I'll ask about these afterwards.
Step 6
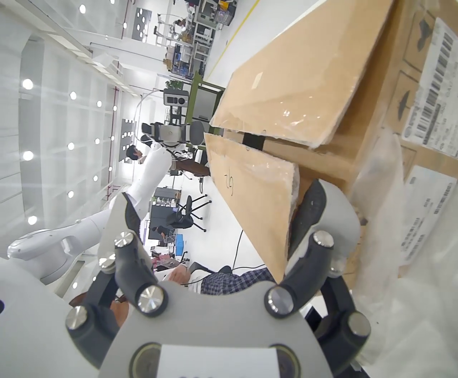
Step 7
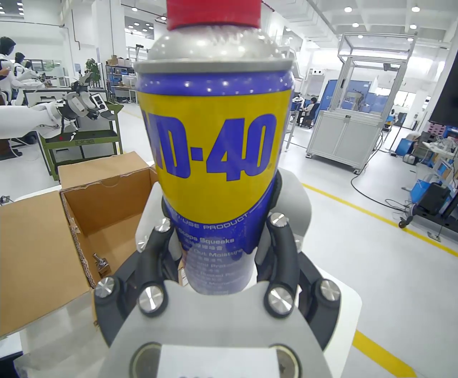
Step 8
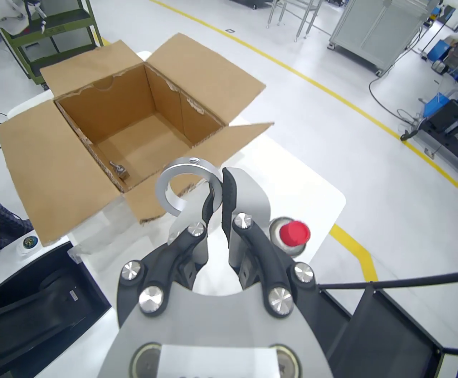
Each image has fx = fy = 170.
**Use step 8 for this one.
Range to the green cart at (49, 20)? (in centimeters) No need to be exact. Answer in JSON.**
{"answer_cm": 109}

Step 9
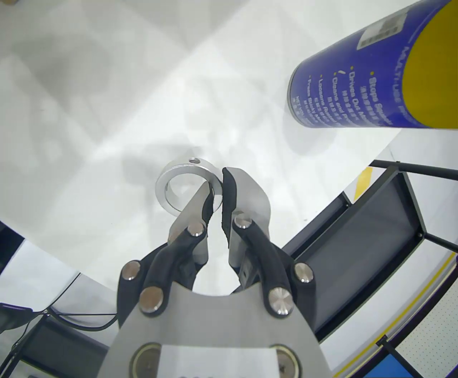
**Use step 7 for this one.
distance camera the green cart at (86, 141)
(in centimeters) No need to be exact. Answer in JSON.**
{"answer_cm": 150}

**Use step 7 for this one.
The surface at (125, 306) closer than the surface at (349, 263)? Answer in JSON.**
{"answer": true}

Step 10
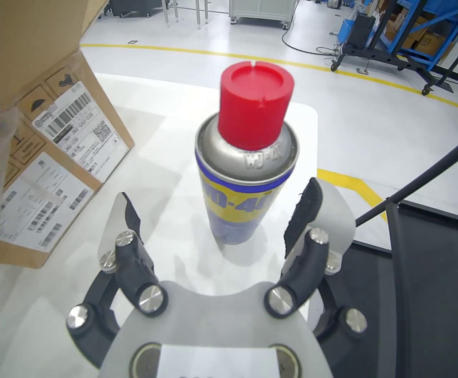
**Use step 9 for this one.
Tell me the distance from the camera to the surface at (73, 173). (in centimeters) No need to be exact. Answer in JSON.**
{"answer_cm": 14}

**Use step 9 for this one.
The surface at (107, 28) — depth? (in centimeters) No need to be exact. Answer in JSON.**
{"answer_cm": 12}

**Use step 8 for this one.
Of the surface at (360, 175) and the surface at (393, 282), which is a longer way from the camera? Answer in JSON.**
{"answer": "surface at (360, 175)"}

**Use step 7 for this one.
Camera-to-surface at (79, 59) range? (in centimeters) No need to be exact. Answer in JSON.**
{"answer_cm": 476}

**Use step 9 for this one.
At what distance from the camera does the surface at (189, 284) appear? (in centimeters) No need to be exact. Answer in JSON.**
{"answer_cm": 8}

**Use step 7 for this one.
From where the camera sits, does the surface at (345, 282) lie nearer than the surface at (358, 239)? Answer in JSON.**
{"answer": true}

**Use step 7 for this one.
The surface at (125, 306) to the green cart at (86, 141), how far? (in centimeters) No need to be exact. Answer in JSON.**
{"answer_cm": 190}

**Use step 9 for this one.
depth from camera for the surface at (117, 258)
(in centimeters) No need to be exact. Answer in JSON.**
{"answer_cm": 17}

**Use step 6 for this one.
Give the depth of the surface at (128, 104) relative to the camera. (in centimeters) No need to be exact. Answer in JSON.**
{"answer_cm": 610}

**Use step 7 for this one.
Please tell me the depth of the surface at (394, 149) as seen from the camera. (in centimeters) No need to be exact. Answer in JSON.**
{"answer_cm": 403}

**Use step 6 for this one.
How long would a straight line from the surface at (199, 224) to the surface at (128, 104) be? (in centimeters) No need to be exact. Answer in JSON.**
{"answer_cm": 535}

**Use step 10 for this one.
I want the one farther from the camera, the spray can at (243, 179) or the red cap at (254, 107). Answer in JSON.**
{"answer": "spray can"}

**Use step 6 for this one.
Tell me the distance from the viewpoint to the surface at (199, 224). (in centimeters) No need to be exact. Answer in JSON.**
{"answer_cm": 360}

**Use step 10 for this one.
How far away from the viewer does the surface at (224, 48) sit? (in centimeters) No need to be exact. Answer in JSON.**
{"answer_cm": 203}

